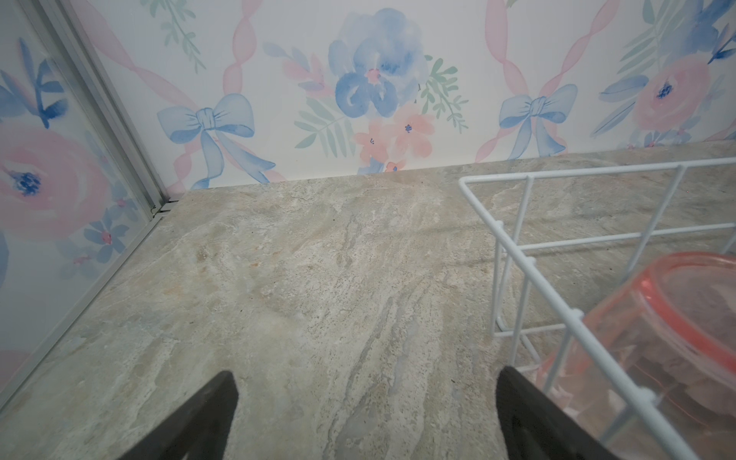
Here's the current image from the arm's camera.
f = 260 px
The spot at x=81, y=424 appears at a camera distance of 176 mm.
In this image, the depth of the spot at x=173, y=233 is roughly 343 mm.
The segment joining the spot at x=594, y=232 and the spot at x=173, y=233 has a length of 528 mm.
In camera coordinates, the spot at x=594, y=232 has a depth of 306 mm.
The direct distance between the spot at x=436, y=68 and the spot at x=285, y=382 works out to 451 mm.
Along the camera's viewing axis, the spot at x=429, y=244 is 302 mm out.
